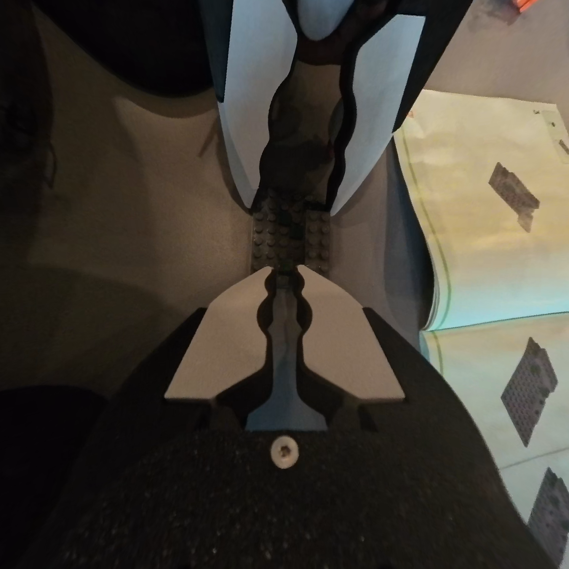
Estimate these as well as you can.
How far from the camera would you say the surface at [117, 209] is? Close to 14.1 cm.
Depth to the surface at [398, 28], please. The surface at [398, 28] sits about 9.7 cm away.
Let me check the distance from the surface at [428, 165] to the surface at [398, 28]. Estimated: 10.4 cm.
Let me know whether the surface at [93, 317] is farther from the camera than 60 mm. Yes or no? Yes.
